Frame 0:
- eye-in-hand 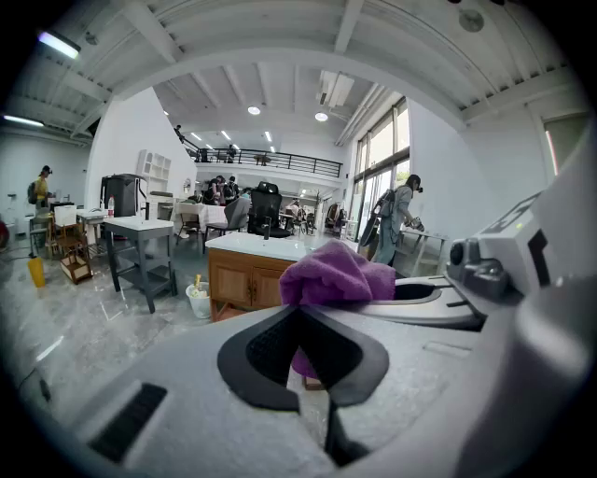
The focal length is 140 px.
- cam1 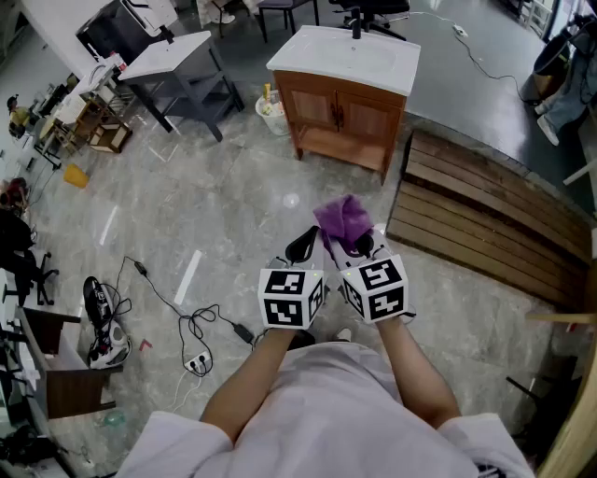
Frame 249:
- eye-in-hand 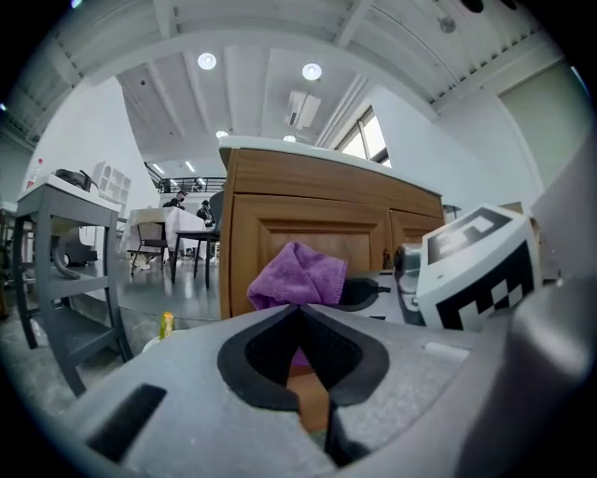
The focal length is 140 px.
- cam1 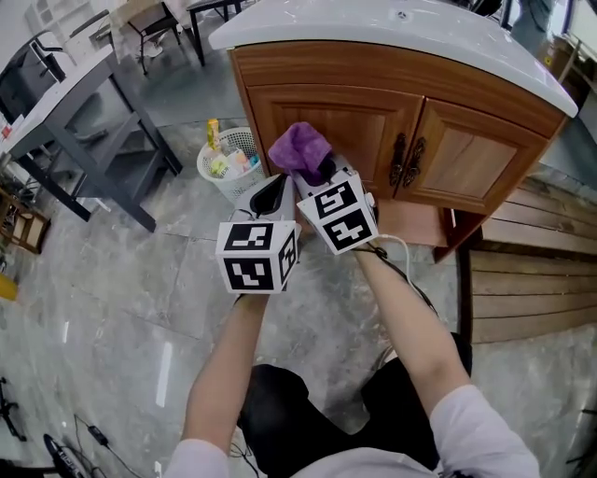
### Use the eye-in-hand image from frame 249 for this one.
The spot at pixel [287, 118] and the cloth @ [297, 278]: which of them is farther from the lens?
the spot at pixel [287, 118]

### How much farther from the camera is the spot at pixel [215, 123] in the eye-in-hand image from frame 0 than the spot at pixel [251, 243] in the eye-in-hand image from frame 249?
14.5 feet

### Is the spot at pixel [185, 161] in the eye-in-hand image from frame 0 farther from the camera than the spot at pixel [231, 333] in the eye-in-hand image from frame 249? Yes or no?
yes

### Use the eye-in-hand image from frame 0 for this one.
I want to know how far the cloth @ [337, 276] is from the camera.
0.3 feet

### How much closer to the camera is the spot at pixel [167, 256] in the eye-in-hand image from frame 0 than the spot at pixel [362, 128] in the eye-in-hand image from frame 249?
8.2 feet

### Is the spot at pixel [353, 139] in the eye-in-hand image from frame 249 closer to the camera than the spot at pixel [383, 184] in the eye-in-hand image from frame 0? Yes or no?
no

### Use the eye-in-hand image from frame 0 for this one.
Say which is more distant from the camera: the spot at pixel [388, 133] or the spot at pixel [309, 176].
the spot at pixel [309, 176]

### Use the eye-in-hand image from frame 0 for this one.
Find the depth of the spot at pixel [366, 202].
15.0 feet

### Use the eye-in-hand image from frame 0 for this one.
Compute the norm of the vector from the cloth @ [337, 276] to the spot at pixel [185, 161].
19.1 feet

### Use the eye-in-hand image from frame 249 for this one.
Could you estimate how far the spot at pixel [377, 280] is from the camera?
0.4 feet

